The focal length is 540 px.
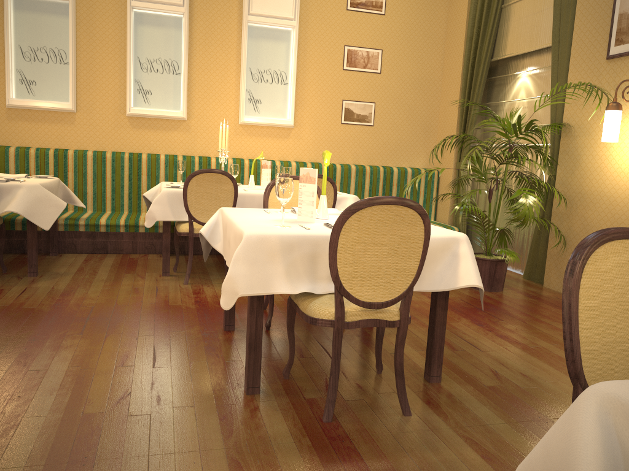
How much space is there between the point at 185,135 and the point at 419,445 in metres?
5.03

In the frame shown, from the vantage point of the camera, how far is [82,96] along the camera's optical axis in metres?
5.98

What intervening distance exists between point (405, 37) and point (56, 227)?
465 cm

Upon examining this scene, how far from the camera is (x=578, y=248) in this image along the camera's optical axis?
4.39 feet

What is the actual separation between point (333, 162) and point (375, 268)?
4.75 metres

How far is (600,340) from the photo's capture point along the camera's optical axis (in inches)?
52.0

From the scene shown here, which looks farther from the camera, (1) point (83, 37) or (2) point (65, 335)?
(1) point (83, 37)

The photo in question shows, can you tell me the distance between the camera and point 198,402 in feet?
7.78

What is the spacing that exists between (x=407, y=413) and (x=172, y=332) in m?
1.57

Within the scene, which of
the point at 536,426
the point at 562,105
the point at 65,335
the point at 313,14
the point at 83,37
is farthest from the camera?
the point at 313,14

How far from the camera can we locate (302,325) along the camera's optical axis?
11.6ft

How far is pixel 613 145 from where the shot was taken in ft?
14.4

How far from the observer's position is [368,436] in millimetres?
2161

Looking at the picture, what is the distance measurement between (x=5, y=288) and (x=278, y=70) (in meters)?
3.95

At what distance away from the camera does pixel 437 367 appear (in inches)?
107

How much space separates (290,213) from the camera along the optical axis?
3.15 metres

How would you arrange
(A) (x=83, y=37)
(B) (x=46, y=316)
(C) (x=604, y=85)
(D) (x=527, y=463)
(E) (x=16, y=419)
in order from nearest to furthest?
(D) (x=527, y=463)
(E) (x=16, y=419)
(B) (x=46, y=316)
(C) (x=604, y=85)
(A) (x=83, y=37)

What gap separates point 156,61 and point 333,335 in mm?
4966

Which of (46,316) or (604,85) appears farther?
(604,85)

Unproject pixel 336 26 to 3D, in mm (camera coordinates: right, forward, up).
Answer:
(272, 6608, 2545)

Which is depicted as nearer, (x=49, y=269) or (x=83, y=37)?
(x=49, y=269)

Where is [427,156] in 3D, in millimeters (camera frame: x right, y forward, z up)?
(1486, 7183, 1049)

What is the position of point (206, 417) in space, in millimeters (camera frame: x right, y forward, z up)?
(-446, 2240, -751)
